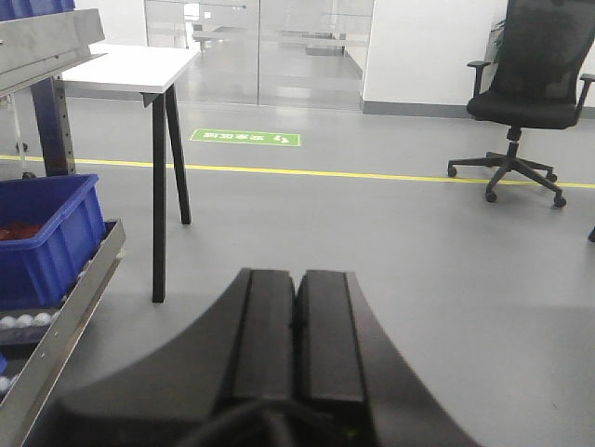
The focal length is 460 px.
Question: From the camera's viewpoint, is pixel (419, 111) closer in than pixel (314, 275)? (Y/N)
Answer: N.

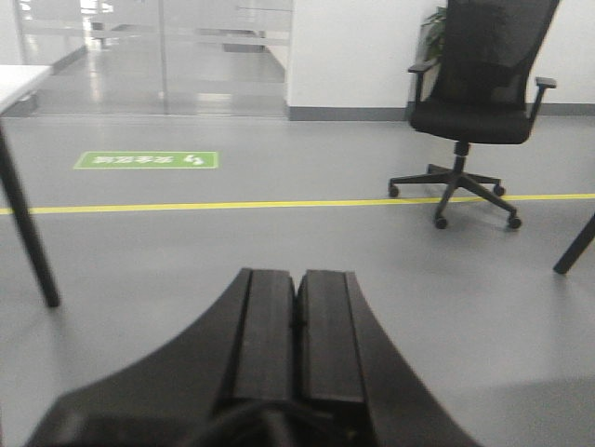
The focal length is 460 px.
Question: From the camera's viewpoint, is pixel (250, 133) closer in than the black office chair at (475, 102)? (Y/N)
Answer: N.

